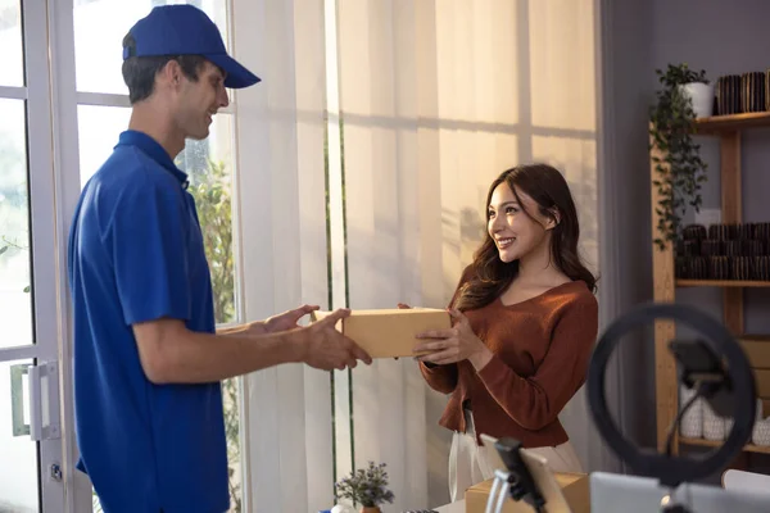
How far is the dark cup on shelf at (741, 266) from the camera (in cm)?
391.4
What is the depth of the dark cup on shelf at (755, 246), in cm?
389.3
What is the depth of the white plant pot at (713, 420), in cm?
393.2
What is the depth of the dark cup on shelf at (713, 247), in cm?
400.8
